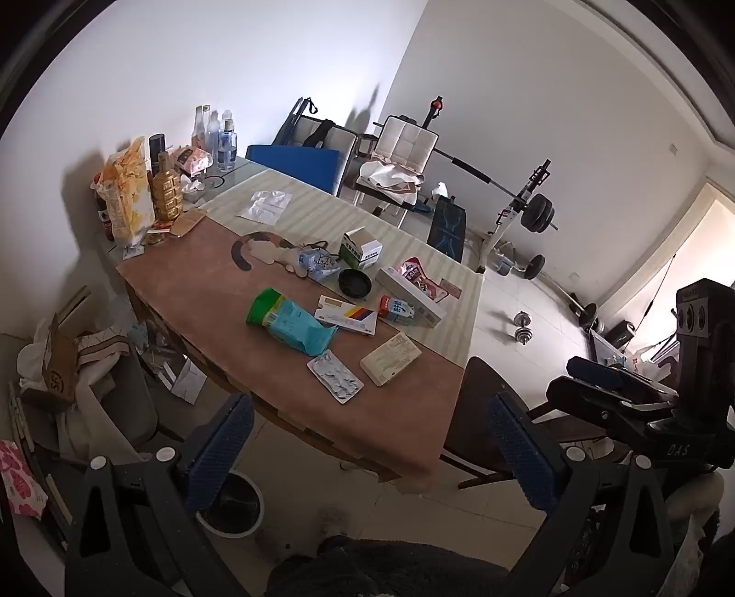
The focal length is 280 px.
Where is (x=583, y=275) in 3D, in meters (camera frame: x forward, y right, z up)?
(2.411, 2.319, 0.385)

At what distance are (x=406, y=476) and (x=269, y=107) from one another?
4.852ft

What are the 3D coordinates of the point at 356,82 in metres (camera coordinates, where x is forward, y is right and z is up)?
(1.484, -0.093, 1.578)

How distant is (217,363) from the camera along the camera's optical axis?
0.497 meters

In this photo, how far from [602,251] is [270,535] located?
11.235 feet

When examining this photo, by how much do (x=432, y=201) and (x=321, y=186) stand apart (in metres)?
1.488

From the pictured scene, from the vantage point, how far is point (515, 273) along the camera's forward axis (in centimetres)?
257.5

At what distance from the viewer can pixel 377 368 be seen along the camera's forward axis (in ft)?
1.882

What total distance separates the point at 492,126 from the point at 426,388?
2428mm

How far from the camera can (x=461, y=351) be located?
27.58 inches

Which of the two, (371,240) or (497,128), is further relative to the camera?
(497,128)

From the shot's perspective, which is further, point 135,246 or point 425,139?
point 425,139

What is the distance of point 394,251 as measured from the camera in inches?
33.81

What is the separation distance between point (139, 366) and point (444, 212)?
2.175 meters

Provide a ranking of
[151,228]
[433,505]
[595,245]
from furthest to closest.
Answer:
1. [595,245]
2. [433,505]
3. [151,228]

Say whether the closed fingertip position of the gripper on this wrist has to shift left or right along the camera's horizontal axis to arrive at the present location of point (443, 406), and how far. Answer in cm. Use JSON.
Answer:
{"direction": "right", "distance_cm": 16.2}

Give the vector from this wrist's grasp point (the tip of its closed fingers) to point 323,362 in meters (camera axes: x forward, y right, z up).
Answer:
(0.424, -0.092, -0.068)

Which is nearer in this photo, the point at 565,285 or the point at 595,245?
the point at 595,245

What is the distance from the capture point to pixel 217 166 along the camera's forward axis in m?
0.847

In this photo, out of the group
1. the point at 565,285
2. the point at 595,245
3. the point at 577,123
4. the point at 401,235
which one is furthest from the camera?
the point at 565,285

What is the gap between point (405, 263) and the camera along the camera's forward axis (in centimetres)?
82.2

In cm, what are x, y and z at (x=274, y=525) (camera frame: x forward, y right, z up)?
(84.1, -38.2, -85.5)

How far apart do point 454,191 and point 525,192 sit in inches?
36.27

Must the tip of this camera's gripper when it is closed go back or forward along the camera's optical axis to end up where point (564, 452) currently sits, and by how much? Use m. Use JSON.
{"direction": "back", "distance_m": 0.051}

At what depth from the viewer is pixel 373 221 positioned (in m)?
0.918

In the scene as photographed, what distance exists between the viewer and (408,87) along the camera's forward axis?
6.504ft

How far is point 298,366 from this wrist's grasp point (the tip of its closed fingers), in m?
0.450
